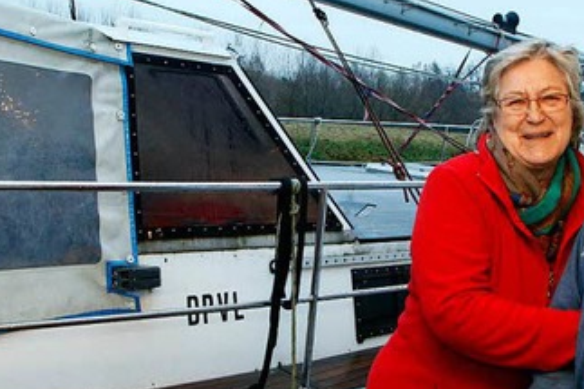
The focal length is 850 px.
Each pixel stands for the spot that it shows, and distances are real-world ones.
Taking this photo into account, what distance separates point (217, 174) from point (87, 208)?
0.85 m

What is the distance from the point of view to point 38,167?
4.07 meters

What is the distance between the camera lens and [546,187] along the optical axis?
191 centimetres

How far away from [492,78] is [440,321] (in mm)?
566

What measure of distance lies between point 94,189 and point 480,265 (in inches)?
60.1

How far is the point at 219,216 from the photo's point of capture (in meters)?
4.49

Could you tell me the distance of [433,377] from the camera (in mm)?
1906

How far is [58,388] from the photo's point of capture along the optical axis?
12.6 feet

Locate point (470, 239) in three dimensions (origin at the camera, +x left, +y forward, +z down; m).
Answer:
(-0.39, 1.82, 0.10)

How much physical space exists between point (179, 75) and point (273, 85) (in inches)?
180

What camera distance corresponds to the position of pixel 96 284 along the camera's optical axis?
13.5 feet

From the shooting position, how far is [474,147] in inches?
81.6

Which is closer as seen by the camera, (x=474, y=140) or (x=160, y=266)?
(x=474, y=140)

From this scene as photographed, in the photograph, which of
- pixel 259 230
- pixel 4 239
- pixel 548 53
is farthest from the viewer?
pixel 259 230

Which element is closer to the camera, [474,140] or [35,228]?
[474,140]

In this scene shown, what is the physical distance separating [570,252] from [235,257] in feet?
8.99

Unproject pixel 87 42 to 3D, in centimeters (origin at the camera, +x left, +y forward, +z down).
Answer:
(100, 426, -74)

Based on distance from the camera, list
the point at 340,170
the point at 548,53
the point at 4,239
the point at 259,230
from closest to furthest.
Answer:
the point at 548,53
the point at 4,239
the point at 259,230
the point at 340,170

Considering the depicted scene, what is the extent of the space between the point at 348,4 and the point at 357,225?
1486 millimetres

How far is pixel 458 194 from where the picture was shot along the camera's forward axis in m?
1.86

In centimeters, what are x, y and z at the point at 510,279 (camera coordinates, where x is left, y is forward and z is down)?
(-49, 187, 19)

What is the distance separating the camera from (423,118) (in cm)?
656

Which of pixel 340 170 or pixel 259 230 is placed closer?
pixel 259 230
